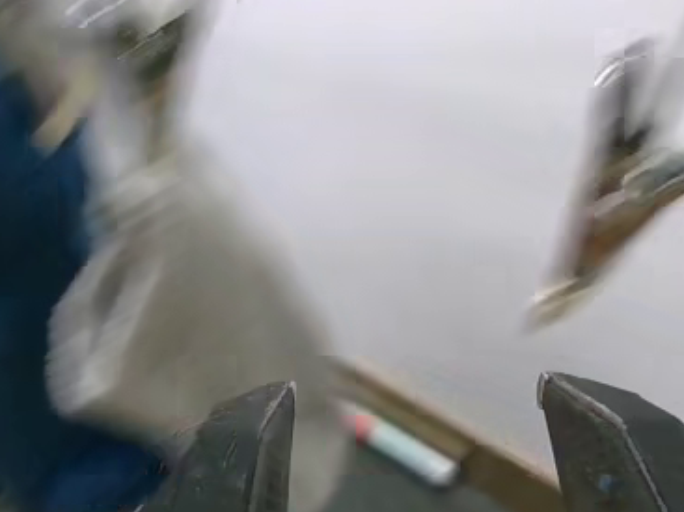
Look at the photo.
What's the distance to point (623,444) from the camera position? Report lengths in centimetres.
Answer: Maybe 7.4 centimetres.
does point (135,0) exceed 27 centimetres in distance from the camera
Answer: no
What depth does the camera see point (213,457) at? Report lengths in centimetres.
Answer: Its depth is about 7.5 centimetres.
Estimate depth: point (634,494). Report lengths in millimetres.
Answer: Approximately 69 millimetres.
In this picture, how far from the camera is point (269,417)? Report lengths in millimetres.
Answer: Looks like 84 millimetres.
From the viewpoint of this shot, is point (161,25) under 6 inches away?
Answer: no
